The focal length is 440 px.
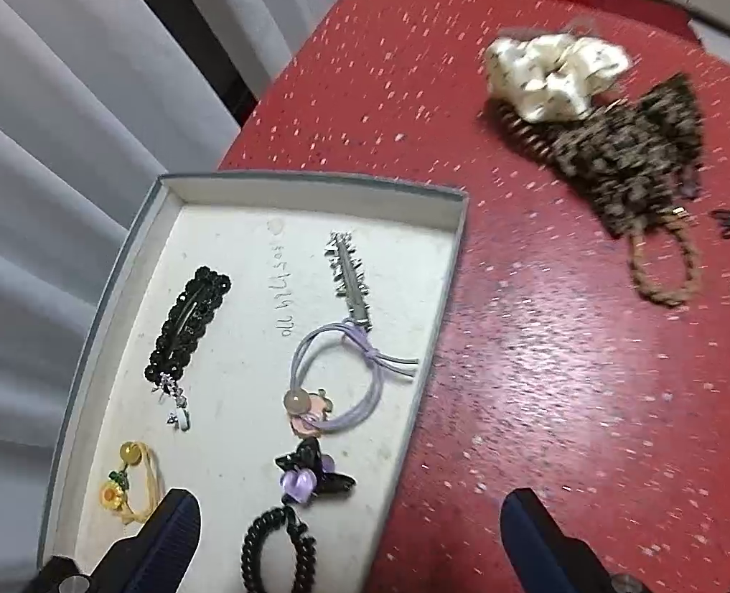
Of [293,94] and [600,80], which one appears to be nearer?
[600,80]

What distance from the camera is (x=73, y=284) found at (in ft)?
1.298

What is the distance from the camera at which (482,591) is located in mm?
177

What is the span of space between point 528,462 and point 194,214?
0.893 feet

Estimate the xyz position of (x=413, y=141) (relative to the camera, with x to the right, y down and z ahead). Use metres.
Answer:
(0.033, -0.107, 0.289)

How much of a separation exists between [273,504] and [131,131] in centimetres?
41.6

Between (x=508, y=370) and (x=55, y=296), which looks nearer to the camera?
(x=508, y=370)

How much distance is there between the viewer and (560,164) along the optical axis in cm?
24.8

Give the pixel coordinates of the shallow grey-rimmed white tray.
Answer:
[436, 313]

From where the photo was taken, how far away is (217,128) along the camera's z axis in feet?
1.685

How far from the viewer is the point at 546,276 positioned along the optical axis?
0.234 meters

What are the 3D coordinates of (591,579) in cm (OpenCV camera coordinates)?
(4.8, 5.5, 6.9)

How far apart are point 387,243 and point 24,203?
322 mm

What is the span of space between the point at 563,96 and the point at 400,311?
0.541 feet

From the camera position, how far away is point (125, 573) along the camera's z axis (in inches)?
2.68

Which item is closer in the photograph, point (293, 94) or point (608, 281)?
point (608, 281)

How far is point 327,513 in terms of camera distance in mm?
206

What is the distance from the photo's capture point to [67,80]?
0.299 metres

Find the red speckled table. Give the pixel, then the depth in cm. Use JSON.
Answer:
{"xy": [540, 392], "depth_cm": 21.0}
